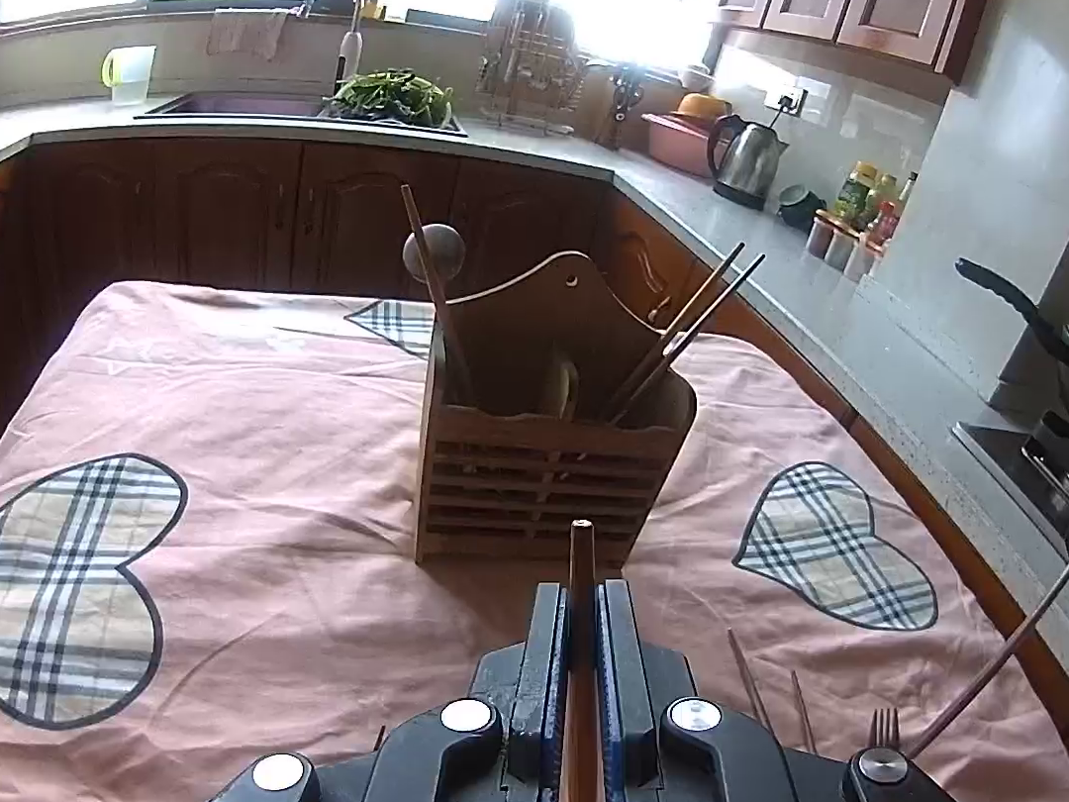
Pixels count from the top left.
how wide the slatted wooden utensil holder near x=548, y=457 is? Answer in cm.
Probably around 14.9 cm.
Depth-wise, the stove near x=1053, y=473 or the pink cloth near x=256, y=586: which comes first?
The pink cloth is the nearer one.
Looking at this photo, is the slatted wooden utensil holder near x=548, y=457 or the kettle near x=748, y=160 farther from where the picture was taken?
The kettle lies farther out.
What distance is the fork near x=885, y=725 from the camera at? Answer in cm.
I'd estimate 32.6 cm.
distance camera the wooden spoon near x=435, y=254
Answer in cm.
Estimated at 31.8 cm.
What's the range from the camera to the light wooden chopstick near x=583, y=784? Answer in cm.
Close to 10.9 cm.
